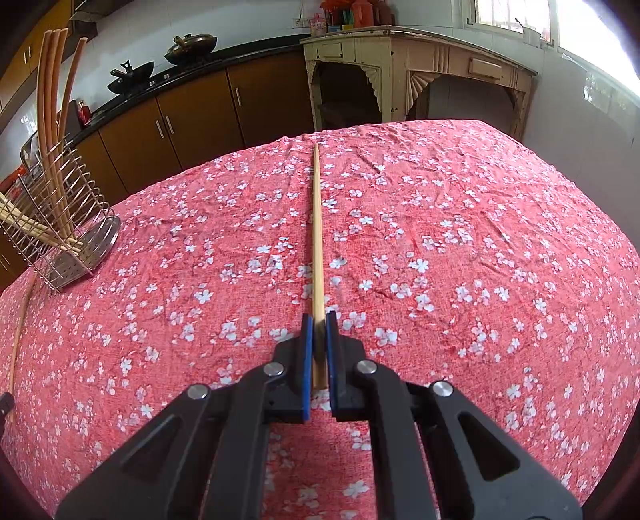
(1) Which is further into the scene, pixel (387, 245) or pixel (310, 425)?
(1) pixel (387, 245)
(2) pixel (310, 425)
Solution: 1
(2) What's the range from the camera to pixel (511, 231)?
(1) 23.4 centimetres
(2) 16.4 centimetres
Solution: 2
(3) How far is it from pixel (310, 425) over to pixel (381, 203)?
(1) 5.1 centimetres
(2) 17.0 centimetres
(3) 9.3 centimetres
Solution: 2
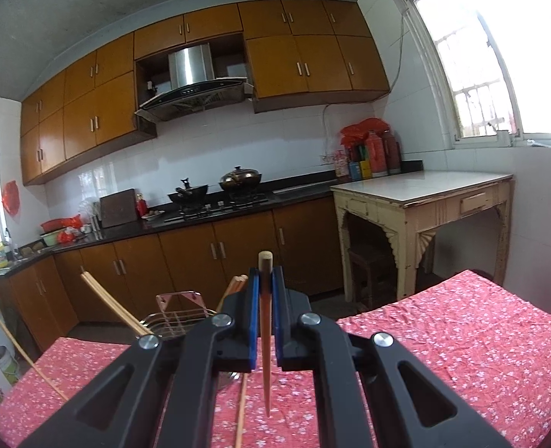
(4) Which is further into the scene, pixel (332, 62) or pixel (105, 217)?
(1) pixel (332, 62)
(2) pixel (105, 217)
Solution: 2
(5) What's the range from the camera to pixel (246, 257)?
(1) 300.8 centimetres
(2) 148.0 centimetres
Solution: 2
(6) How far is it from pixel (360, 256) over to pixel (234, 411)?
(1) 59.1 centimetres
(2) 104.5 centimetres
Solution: 2
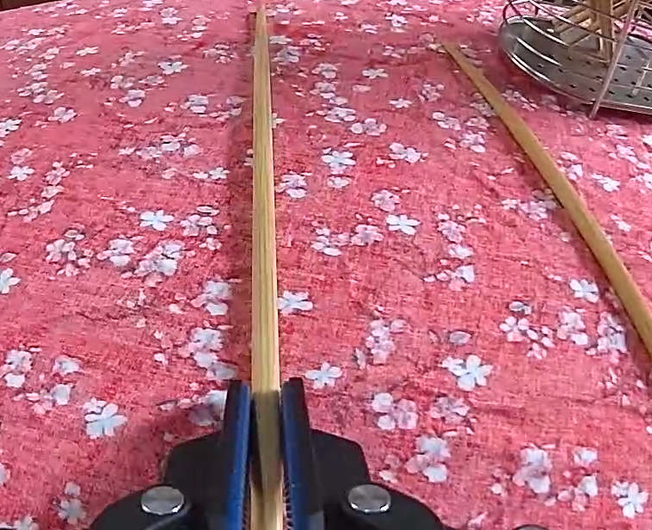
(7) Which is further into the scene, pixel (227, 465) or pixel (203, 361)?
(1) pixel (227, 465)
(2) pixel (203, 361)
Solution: 2
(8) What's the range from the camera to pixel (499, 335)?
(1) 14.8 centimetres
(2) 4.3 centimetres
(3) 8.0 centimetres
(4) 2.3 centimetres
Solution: 1
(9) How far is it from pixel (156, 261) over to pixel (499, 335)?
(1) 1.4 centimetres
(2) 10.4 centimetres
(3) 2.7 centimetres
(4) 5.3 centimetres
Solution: 2
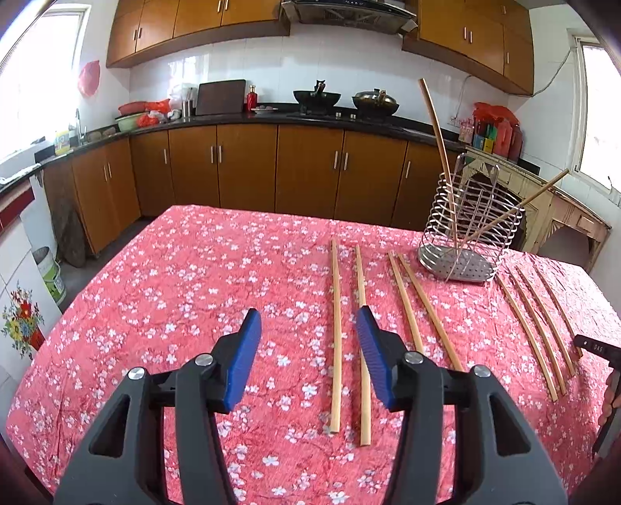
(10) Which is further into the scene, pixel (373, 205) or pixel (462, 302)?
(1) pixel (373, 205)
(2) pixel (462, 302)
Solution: 1
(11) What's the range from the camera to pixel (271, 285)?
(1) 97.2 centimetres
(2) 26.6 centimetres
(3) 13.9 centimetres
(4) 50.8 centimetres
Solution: 2
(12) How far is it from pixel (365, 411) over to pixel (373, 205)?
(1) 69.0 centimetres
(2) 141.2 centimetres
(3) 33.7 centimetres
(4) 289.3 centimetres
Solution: 2
